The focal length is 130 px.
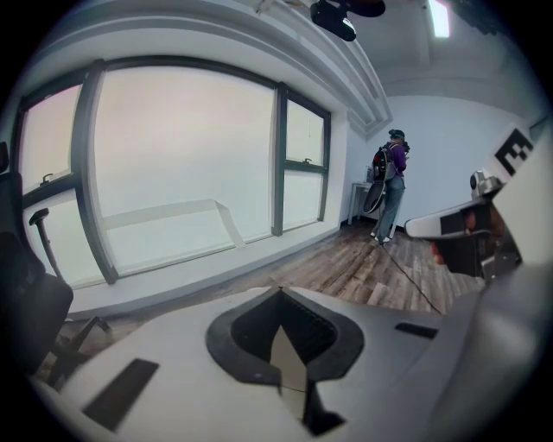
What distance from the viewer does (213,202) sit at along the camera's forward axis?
105.0 cm

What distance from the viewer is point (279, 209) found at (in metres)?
1.41

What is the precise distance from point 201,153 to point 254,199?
645 mm

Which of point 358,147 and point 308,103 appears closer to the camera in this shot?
point 308,103

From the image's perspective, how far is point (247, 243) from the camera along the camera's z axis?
1.32 meters

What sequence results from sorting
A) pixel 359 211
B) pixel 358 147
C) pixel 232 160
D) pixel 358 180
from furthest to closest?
1. pixel 359 211
2. pixel 358 180
3. pixel 358 147
4. pixel 232 160

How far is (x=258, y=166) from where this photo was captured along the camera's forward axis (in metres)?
1.22

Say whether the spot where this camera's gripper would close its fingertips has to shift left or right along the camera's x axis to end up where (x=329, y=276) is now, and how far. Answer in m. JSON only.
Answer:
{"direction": "right", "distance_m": 0.423}

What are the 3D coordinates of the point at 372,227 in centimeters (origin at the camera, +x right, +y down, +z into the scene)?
(177.2, 11.3, 210.0)

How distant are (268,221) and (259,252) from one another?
1.407 ft

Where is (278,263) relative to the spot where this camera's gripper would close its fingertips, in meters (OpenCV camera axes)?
(0.003, 0.334, 1.041)

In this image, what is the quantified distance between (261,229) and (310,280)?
765 mm

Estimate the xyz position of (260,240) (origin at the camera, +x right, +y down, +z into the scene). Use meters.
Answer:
(-0.187, 0.210, 1.411)

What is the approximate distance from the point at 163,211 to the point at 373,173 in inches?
93.06

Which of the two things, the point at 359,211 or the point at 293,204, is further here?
the point at 359,211

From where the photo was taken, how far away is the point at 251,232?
1.38 meters

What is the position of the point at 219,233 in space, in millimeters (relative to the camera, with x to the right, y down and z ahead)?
(-539, 113, 1154)

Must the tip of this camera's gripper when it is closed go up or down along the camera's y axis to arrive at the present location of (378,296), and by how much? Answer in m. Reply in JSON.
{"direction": "down", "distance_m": 0.499}

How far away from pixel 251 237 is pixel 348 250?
111.4 centimetres

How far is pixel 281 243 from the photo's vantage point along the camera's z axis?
134.4 centimetres

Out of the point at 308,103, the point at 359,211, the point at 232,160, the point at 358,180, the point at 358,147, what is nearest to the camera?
the point at 232,160

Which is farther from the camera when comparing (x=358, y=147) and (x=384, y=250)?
(x=358, y=147)

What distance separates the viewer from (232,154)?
1.03 metres

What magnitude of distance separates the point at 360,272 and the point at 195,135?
5.884 feet

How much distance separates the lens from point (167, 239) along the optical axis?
86.5 cm

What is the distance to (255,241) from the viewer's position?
1381 mm

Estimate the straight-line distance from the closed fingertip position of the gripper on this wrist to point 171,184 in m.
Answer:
1.11
